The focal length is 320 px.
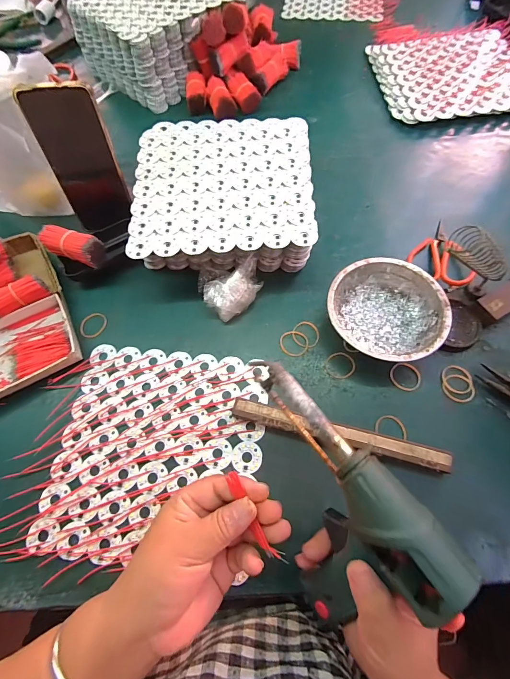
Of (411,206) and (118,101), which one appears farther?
(118,101)

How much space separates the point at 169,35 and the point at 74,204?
1.127ft

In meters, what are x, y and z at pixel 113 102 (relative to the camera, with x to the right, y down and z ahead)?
(-0.253, -0.424, 0.575)

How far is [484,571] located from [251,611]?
0.693 feet

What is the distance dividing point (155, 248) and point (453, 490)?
0.393 m

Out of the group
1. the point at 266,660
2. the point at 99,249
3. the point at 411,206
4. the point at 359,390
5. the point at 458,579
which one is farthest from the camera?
the point at 411,206

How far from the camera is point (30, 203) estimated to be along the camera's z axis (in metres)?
0.442

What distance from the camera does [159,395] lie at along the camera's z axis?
35.7 cm

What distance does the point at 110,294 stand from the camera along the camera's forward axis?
42.0 cm

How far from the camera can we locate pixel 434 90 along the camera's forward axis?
1.734 ft

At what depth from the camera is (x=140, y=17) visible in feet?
1.680

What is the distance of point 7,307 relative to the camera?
1.242ft

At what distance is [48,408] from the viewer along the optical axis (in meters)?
0.353

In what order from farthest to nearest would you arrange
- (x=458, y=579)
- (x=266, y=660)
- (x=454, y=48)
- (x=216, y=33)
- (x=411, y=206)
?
(x=454, y=48)
(x=216, y=33)
(x=411, y=206)
(x=266, y=660)
(x=458, y=579)

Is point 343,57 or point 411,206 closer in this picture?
point 411,206

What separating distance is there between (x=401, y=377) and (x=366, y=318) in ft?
0.253

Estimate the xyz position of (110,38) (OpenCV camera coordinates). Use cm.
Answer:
(-23.6, -49.1, 52.3)

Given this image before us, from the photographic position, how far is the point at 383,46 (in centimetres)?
58.4

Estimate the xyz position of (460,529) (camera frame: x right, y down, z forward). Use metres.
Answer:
(0.189, 0.175, 0.296)

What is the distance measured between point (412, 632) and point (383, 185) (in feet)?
1.656

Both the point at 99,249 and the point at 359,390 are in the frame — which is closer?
the point at 359,390

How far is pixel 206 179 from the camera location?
39.9cm

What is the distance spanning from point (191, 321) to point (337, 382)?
191mm
